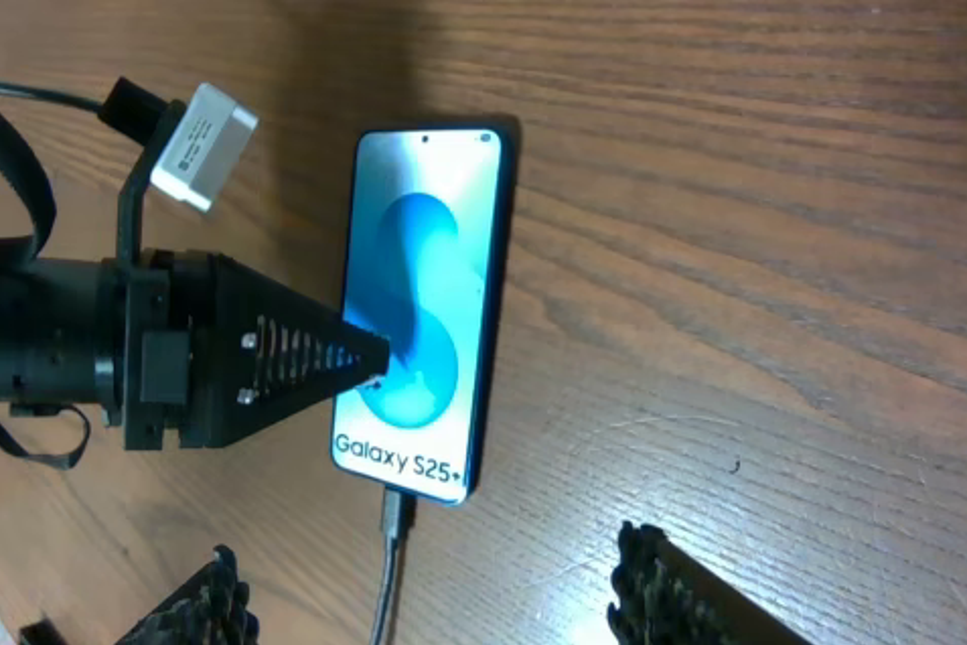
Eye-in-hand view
**The phone @ column 432, row 173: does the gripper go up or down in its camera picture to point straight at it?**
up

**Quick one: lateral offset from the jaws to the phone @ column 432, row 173, in centimeters?**
right by 0.7

**Distance of the phone @ column 432, row 173 from the lens, in centimeters? Digits only.**
27.8

